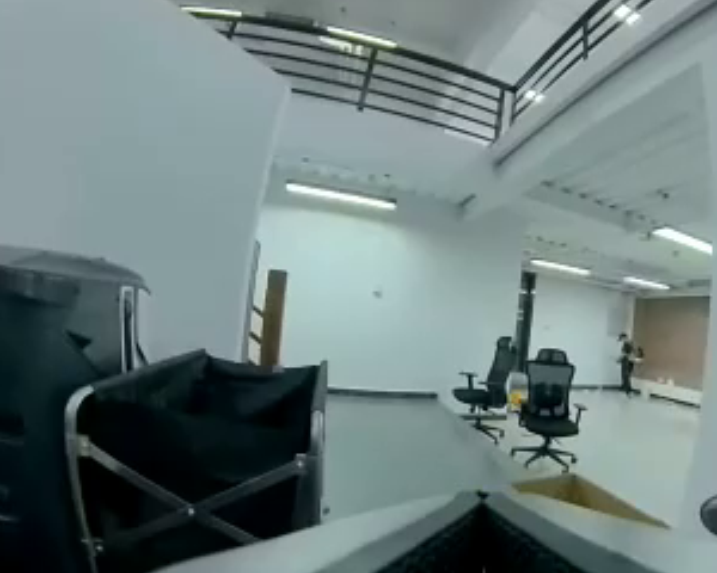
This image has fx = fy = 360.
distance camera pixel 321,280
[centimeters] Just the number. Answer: 435.1
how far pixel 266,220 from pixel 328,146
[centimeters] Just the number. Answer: 139.8
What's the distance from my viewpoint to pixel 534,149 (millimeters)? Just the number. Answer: 2578
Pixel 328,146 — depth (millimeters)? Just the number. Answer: 3284
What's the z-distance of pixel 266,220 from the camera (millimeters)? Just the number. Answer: 4343
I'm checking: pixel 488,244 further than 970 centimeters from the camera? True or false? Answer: false
